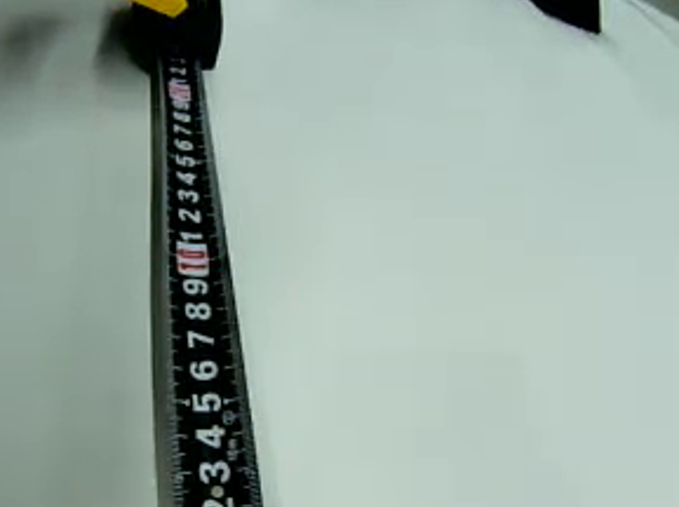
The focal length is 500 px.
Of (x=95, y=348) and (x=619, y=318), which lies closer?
(x=95, y=348)

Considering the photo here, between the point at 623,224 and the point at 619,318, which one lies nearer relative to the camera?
the point at 619,318

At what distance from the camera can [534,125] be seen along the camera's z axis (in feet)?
0.88

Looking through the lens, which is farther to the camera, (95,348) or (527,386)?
(527,386)

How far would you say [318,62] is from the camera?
0.833 ft

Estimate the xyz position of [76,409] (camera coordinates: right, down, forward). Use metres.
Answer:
(-0.077, 0.046, 0.127)

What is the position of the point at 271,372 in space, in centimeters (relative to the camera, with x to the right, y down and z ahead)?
(-2.1, 3.7, 15.0)

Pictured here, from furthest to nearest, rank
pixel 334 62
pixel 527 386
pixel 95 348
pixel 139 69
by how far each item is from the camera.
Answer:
pixel 334 62, pixel 139 69, pixel 527 386, pixel 95 348

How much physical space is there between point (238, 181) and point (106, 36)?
0.456 ft

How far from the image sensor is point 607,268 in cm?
21.5

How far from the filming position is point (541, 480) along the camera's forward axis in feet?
0.49

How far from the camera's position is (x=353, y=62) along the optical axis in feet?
0.85

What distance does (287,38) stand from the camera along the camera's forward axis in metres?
0.26

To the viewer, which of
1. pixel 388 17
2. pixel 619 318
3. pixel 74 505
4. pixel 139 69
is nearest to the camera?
pixel 74 505

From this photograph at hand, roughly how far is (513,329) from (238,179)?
0.12m

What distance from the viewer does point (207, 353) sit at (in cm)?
13.8

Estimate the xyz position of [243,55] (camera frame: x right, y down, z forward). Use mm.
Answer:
(-46, -106, 246)

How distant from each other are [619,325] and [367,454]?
13.4cm

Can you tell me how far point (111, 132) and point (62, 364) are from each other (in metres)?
0.11

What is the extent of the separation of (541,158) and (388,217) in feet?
0.36

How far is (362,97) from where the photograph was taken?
0.24 metres

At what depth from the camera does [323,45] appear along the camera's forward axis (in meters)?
0.27

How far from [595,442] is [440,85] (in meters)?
0.20
